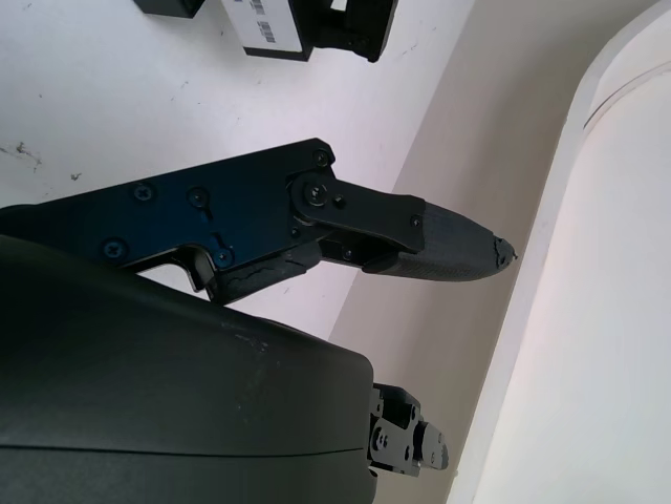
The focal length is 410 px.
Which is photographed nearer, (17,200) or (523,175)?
(17,200)

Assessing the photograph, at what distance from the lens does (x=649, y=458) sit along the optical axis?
0.528 meters

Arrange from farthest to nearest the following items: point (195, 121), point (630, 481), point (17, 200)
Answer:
point (630, 481)
point (195, 121)
point (17, 200)

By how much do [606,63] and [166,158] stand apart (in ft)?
2.047

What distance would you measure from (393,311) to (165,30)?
1.645ft

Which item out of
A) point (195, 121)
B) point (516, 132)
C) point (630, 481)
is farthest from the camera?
point (516, 132)

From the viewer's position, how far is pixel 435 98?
0.821 meters

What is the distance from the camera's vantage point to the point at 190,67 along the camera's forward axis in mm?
296

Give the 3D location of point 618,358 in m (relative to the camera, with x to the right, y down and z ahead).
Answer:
(0.377, 0.145, 0.562)

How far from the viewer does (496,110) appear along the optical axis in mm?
759

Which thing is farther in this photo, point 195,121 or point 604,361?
point 604,361

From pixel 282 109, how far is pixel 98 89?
0.665 ft

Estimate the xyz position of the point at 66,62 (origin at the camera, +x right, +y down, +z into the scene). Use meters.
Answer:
(-0.150, -0.103, 0.220)

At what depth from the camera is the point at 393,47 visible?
2.008 feet

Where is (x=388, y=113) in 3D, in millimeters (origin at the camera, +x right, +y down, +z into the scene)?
(72, -226, 670)

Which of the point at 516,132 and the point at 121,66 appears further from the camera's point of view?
the point at 516,132

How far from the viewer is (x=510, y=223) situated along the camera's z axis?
27.47 inches

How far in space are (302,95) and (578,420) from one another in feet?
1.811

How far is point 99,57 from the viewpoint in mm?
235

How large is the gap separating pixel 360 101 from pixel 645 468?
0.613m

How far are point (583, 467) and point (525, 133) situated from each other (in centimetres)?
52.8

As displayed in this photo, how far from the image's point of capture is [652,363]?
549 mm

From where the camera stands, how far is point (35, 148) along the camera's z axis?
220mm
